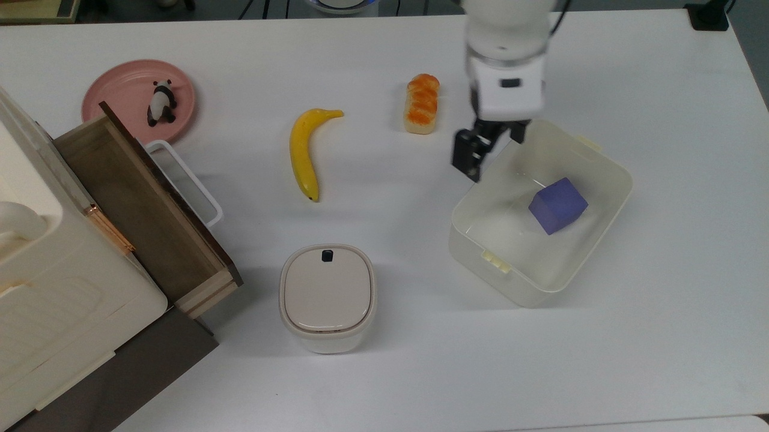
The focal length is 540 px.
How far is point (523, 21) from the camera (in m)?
0.503
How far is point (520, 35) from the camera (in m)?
0.521
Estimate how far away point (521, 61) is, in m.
0.545
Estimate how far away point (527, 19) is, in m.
0.501
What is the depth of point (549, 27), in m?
0.542
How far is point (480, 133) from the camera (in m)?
0.655
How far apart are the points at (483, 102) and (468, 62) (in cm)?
6.6
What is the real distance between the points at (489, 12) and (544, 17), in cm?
5.4
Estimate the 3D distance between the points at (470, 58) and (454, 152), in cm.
13.2
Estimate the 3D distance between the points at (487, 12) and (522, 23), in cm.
3.5
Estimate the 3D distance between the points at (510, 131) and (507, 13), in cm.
27.5
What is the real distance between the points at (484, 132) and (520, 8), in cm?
18.5
